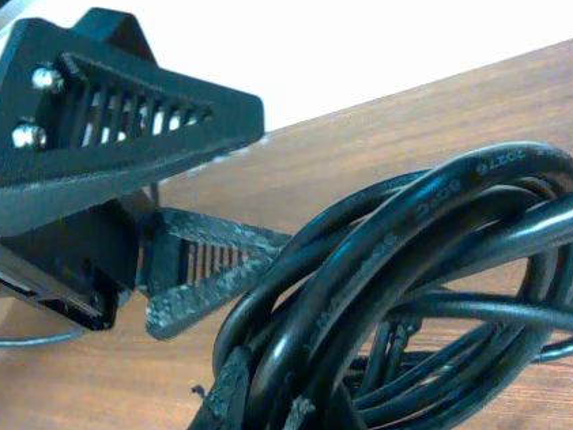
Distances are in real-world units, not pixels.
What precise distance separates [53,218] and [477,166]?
0.10m

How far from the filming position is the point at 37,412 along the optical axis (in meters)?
0.68

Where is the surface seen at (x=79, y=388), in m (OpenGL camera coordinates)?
(-0.313, -0.263, -0.661)

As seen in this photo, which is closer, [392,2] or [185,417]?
[185,417]

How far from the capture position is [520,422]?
1.139 feet

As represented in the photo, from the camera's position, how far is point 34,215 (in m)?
0.11

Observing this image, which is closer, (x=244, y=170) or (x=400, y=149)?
(x=400, y=149)

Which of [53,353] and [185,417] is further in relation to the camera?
[53,353]

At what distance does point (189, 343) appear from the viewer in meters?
0.59

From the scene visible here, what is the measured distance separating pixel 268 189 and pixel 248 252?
493 millimetres

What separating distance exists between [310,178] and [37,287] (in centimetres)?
53.2

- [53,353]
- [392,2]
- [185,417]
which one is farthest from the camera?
[53,353]

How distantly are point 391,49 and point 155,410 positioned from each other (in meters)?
0.58

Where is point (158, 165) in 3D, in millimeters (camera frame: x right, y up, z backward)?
(-34, 13, -118)

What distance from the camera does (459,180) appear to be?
0.08 m

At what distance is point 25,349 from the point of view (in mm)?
808

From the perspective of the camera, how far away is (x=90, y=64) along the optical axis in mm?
130

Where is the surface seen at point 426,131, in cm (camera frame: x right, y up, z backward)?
(18.8, 11.2, -59.3)

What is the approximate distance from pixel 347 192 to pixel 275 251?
408 millimetres

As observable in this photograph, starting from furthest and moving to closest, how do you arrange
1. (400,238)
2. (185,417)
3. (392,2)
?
(392,2), (185,417), (400,238)

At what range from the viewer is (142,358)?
24.65 inches

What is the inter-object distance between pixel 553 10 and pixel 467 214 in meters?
0.59

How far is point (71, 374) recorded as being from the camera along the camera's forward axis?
0.69 metres
